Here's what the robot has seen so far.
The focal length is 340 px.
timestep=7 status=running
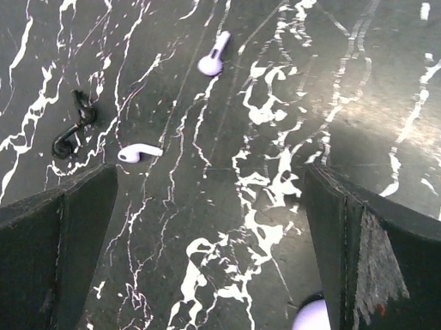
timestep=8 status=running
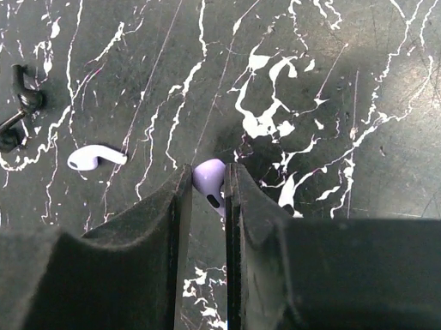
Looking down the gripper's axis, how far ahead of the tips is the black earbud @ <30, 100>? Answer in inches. Approximately 2.4 inches.
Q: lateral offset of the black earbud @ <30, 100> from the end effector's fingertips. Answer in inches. 4.3 inches left.
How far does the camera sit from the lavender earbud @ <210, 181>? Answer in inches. Approximately 5.7 inches.
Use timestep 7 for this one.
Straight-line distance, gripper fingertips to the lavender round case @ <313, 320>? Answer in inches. Approximately 5.1 inches.
